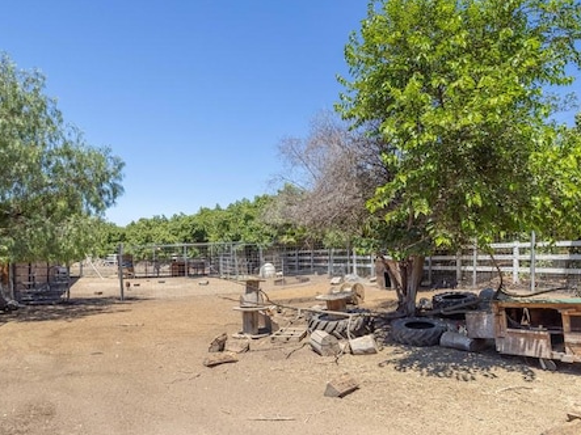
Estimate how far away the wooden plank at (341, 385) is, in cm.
516.0
